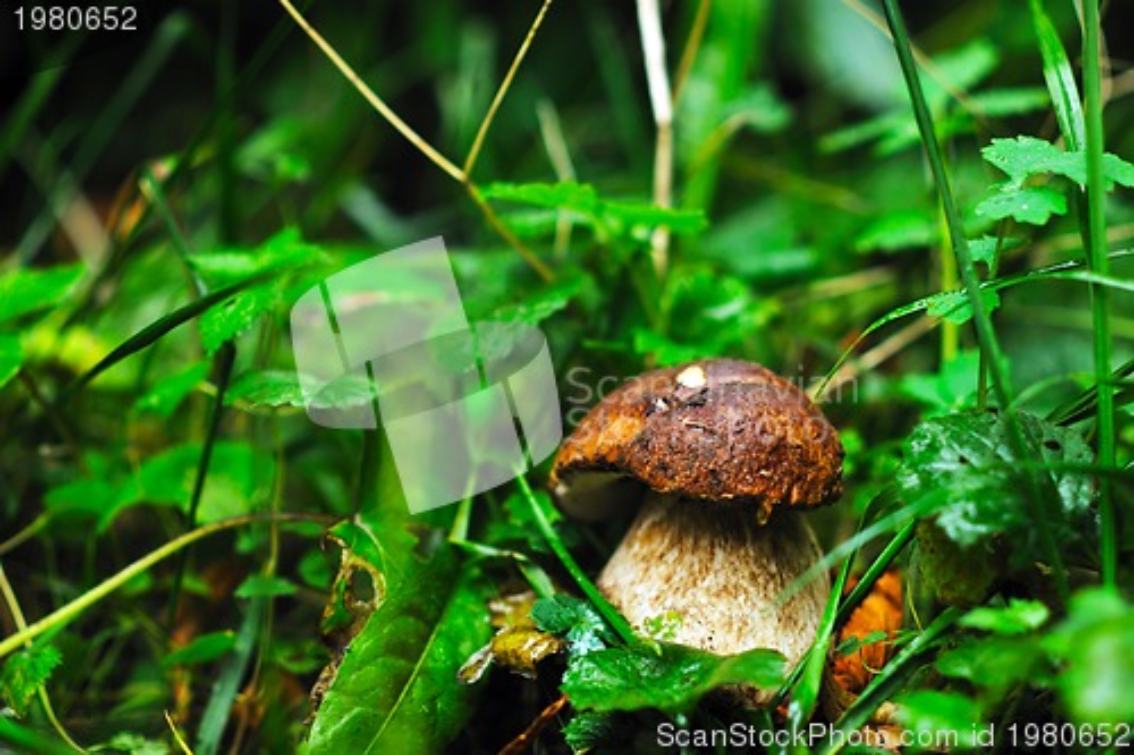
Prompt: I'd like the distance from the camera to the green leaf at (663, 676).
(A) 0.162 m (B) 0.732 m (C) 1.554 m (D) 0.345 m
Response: (D) 0.345 m

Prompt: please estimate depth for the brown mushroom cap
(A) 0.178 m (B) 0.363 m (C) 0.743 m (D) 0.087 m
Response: (B) 0.363 m

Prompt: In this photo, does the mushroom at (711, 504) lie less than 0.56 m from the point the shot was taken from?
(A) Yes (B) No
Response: (A) Yes

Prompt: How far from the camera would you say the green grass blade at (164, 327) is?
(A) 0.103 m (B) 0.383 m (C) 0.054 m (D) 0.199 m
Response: (B) 0.383 m

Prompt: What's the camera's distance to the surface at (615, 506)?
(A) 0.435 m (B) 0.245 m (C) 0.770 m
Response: (A) 0.435 m

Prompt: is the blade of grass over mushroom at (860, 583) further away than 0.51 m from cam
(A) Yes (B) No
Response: (B) No

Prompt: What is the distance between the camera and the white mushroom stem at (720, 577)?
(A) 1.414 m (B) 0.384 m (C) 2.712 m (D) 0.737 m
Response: (B) 0.384 m

